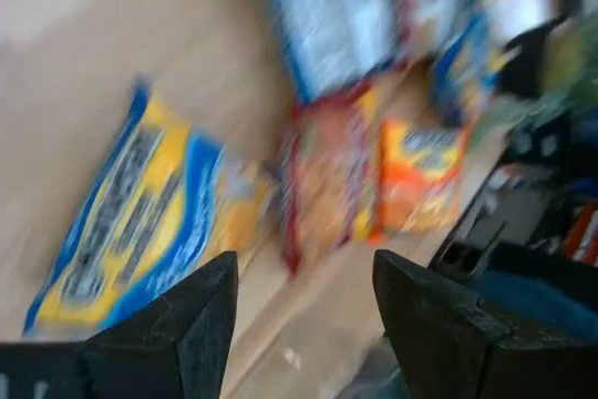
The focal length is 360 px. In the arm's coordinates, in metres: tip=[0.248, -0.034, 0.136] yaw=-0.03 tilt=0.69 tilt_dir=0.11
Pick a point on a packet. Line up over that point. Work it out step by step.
Packet: pixel (421, 151)
Where the gripper would land: (163, 198)
Offset right in the image ≈ 0.250 m
Offset up in the image ≈ 0.006 m
Image right, in the arm's axes = (cos(yaw), sin(yaw)) = (cos(-0.03), sin(-0.03)) = (1.000, -0.030)
Image up, in the arm's axes = (-sin(yaw), cos(yaw)) = (0.030, 1.000)
Move = offset right × image right + offset up × image up = 0.250 × (1.000, -0.030) + 0.006 × (0.030, 1.000) = (0.250, -0.001) m
Goal = tip + move = (0.248, -0.034) + (0.250, -0.001) = (0.498, -0.035) m
Distance to move = √(0.250² + (-0.001)²) = 0.250 m
Lined up before moving (within 0.02 m)? 0.250 ≥ 0.02, so no
